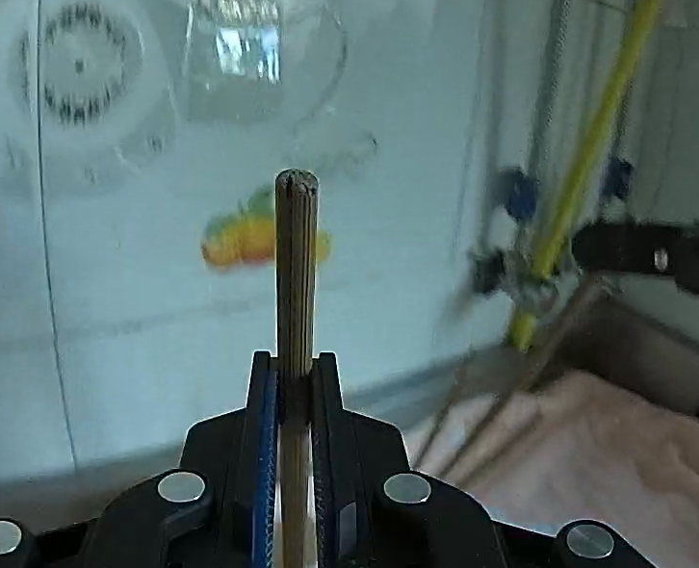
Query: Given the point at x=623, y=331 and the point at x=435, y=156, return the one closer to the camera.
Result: The point at x=435, y=156.
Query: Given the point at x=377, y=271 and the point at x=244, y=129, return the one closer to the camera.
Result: The point at x=244, y=129.
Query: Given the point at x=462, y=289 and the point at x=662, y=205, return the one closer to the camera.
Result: The point at x=462, y=289.
